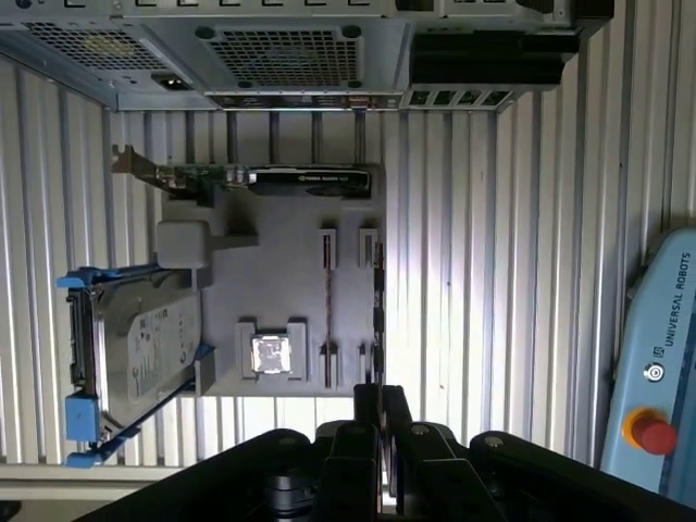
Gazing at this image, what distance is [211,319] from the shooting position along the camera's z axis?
0.395m

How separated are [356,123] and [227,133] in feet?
0.384

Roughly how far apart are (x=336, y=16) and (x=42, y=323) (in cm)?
39.2

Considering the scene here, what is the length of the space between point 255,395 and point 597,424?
0.327m

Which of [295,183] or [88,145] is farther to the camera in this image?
[88,145]

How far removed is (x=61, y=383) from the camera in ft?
1.361

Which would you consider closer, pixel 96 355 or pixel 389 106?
pixel 96 355

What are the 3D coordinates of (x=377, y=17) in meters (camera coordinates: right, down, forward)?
(0.015, -0.127, 0.218)

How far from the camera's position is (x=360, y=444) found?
11.0 centimetres

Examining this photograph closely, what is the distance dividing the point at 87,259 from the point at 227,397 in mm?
186

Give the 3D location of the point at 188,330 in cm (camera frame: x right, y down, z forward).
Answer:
(-13.6, 5.5, 36.5)

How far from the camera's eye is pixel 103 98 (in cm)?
36.5

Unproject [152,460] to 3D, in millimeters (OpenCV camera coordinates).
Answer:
(-193, 192, 420)

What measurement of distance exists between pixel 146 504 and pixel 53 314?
404mm

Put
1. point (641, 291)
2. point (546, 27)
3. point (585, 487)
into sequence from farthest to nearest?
point (641, 291) > point (546, 27) > point (585, 487)

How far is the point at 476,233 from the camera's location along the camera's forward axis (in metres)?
0.391

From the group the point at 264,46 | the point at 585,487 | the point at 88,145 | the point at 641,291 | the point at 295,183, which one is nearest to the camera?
the point at 585,487

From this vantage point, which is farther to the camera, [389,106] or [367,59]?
[389,106]

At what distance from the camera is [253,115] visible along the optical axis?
389mm

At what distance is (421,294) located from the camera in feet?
1.298

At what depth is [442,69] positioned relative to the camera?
24.8cm

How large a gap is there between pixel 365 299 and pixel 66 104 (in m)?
0.328

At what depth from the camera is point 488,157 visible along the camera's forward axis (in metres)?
0.384
